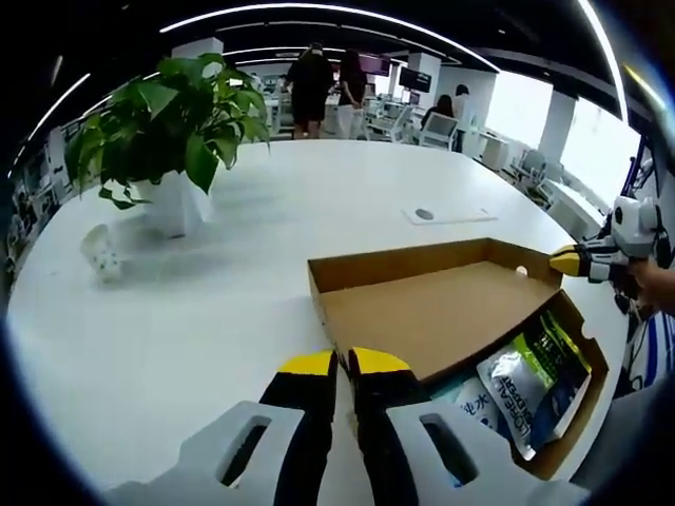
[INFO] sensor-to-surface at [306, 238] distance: 35.1 centimeters.
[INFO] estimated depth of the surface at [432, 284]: 26.0 centimeters.
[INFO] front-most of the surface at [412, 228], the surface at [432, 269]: The surface at [432, 269].
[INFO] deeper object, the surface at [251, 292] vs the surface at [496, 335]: The surface at [251, 292].
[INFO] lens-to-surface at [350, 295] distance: 24.3 centimeters.
